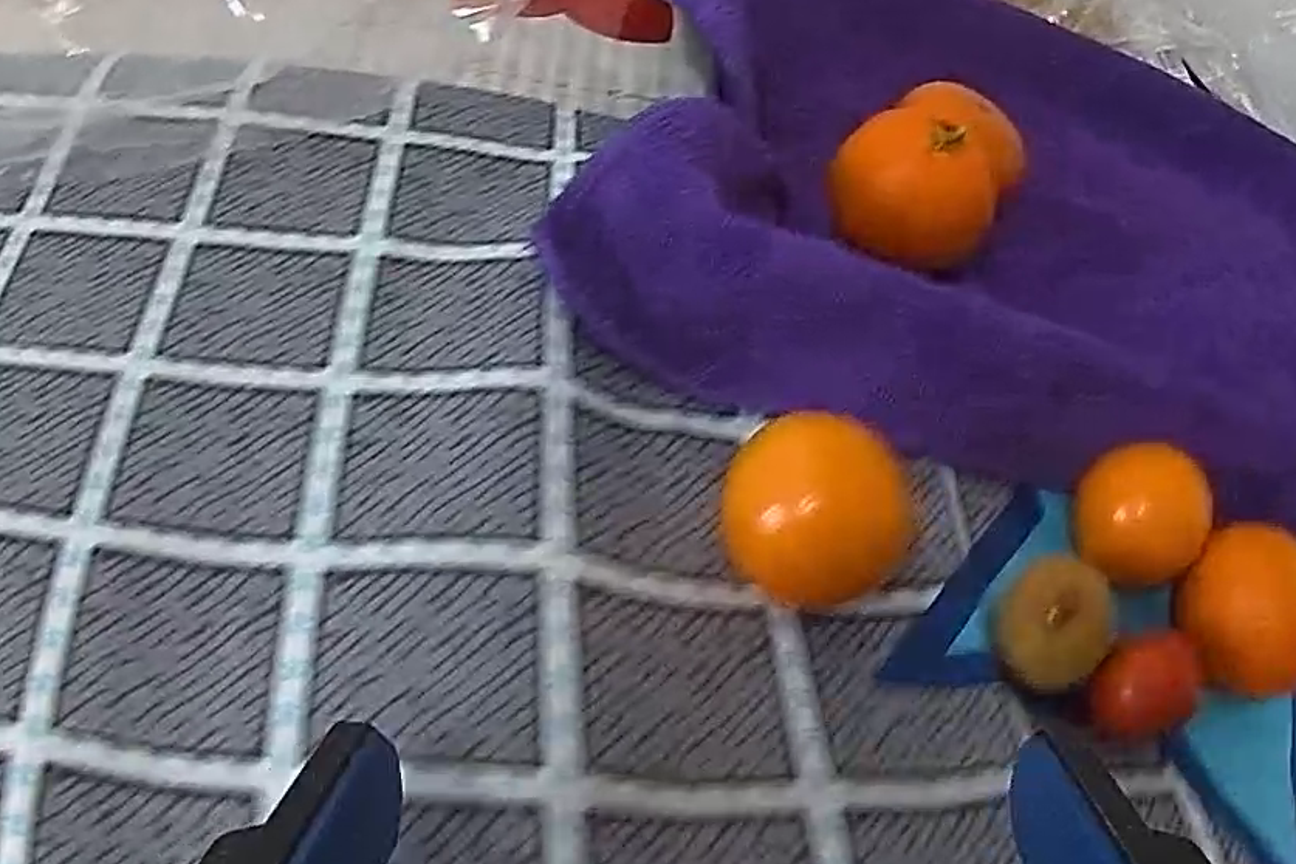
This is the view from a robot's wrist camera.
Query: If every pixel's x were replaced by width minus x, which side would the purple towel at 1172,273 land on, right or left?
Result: left
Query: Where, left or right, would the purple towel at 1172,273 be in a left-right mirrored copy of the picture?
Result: left
